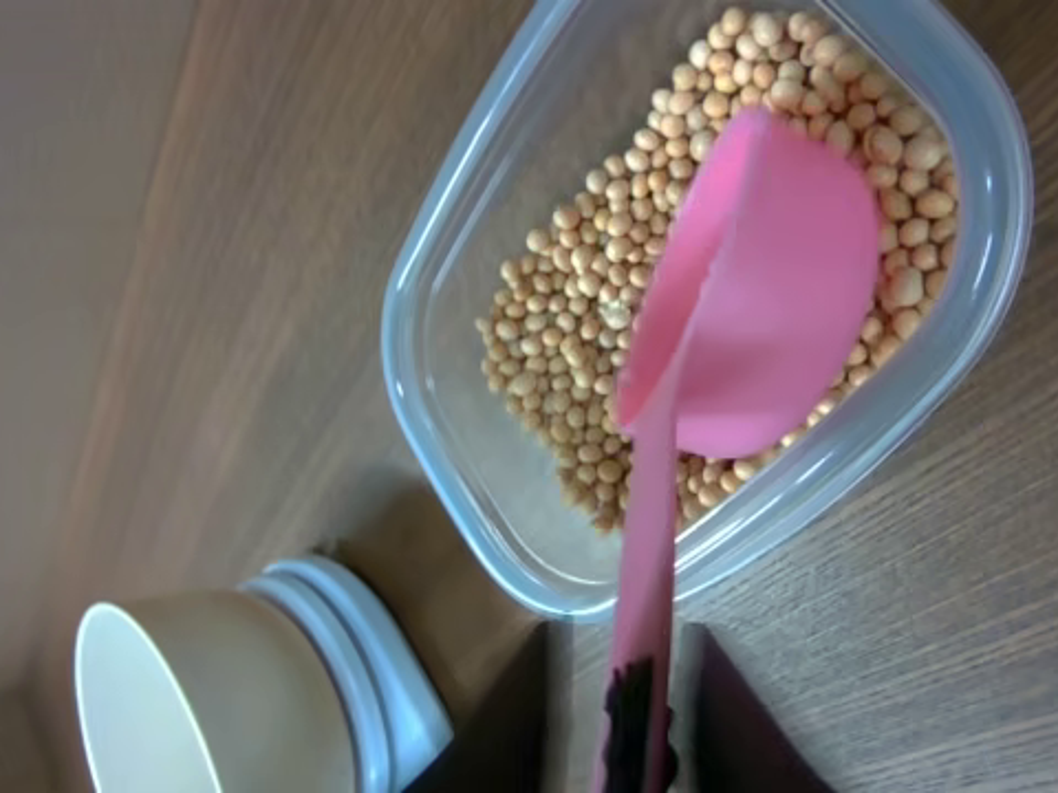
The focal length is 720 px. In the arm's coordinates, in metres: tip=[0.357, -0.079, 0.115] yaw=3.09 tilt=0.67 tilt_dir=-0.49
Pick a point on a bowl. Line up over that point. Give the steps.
Bowl: pixel (594, 53)
Spot straight below the gripper: (792, 535)
Offset right in the picture ~ -0.055 m
Offset up in the picture ~ 0.100 m
Picture right, in the arm's axes = (cos(yaw), sin(yaw)) = (cos(3.09), sin(3.09)) = (-0.999, 0.052)
Picture up, in the arm's axes = (-sin(yaw), cos(yaw)) = (-0.052, -0.999)
Move = offset right * picture right + offset up * picture up = -0.055 * (-0.999, 0.052) + 0.100 * (-0.052, -0.999) = (0.050, -0.103) m
Goal = tip + move = (0.357, -0.079) + (0.050, -0.103) = (0.407, -0.182) m
Length of the move = sqrt(0.050**2 + (-0.103)**2) = 0.114 m
Lined up before the move (within 0.02 m)? 0.114 >= 0.02, so no
